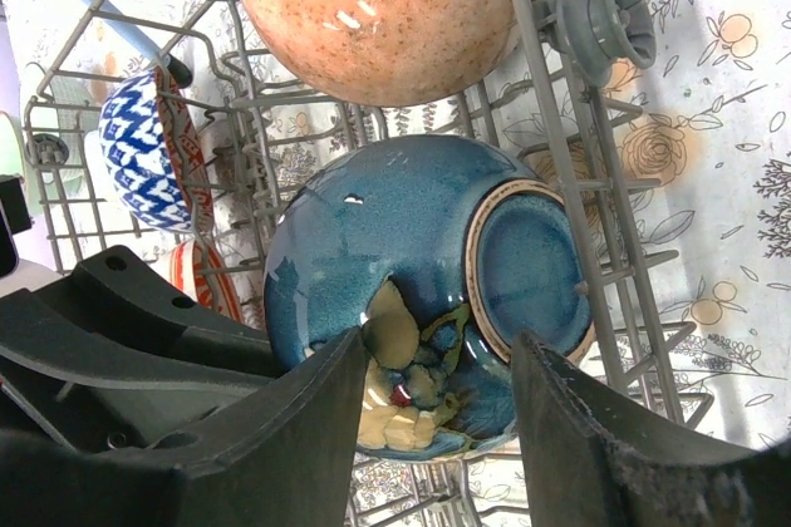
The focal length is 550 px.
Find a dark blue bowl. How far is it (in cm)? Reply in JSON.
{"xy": [421, 252], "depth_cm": 16.2}
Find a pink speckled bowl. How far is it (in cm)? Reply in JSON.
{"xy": [392, 33], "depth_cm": 18.7}
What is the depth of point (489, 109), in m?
0.260
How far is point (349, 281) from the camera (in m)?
0.167
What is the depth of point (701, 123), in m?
0.208
